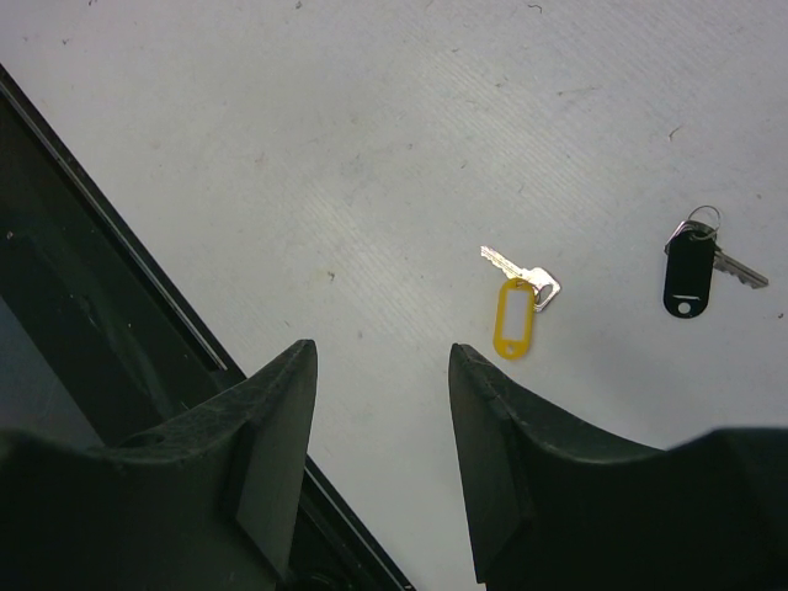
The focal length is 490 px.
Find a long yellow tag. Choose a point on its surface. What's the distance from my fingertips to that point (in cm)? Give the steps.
Where the fingertips would meet: pixel (381, 355), depth ≈ 14.9 cm
Long yellow tag: pixel (515, 298), depth ≈ 28.7 cm
Ahead = object depth - fingertip depth = 28.7 - 14.9 = 13.8 cm
Right of the fingertips ≈ 7.6 cm
Down from the fingertips ≈ -1.6 cm
Total distance = √(ahead² + right² + down²) = √(13.8² + 7.6² + (-1.6)²) = 15.8 cm
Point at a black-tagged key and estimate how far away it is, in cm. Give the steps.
Pixel: (691, 249)
Opposite edges: (686, 318), (692, 222)
Span in the image = √((692 - 686)² + (318 - 222)²) = 96 px
Real span ≈ 5.3 cm
Depth = focal length · real span / span in the image = 490 · 5.3 / 96 = 27.1 cm
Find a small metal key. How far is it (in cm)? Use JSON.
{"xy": [534, 276], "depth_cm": 29.1}
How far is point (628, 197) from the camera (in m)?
0.273
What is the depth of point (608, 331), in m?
0.280
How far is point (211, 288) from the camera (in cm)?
37.7
